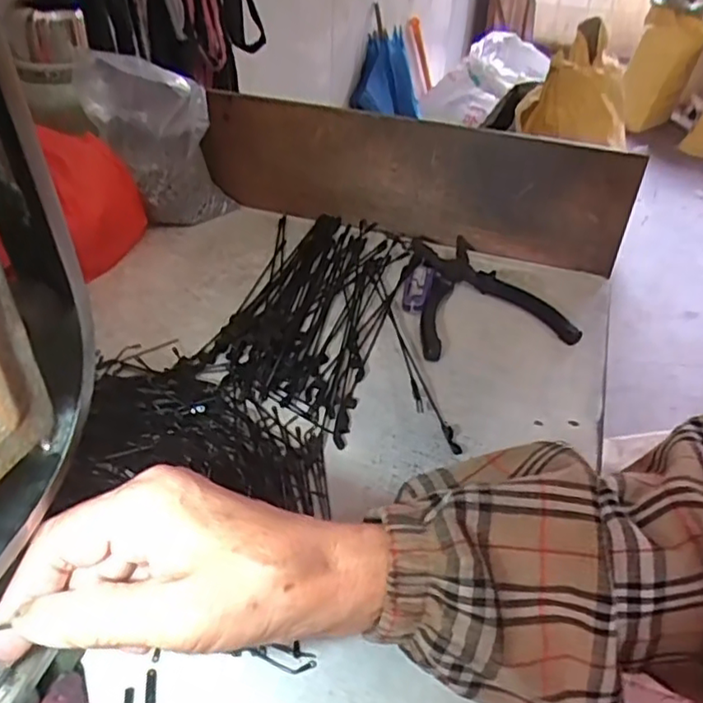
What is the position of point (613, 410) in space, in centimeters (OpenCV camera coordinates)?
(70.5, 15.8, 170.0)

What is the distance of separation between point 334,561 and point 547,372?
28.2 cm

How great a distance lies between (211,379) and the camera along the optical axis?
441mm

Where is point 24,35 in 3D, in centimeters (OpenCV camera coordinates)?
(-29.4, -28.4, 56.9)

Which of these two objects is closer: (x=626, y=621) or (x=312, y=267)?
(x=626, y=621)

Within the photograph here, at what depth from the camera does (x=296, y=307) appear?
0.507m

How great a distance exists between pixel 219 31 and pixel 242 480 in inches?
25.85

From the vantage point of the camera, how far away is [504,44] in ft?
8.019

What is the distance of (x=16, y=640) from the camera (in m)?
0.231

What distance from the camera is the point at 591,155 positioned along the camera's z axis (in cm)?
54.7

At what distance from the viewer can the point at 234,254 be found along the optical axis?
591 millimetres

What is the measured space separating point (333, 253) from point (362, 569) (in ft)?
1.289

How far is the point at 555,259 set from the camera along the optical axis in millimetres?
595

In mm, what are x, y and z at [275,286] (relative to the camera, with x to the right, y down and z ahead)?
(-65, -55, 538)

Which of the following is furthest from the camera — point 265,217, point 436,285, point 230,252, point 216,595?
point 265,217

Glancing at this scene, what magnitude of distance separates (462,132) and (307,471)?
34.9 centimetres

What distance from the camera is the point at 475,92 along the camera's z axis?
2151 mm

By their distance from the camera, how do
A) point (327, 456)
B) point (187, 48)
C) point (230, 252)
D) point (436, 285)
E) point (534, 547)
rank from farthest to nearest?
1. point (187, 48)
2. point (230, 252)
3. point (436, 285)
4. point (327, 456)
5. point (534, 547)

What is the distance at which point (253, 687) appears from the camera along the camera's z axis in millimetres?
282

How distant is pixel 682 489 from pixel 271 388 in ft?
0.854

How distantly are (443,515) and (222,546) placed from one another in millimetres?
84

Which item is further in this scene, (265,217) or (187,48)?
(187,48)

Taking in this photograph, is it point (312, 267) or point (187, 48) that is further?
point (187, 48)
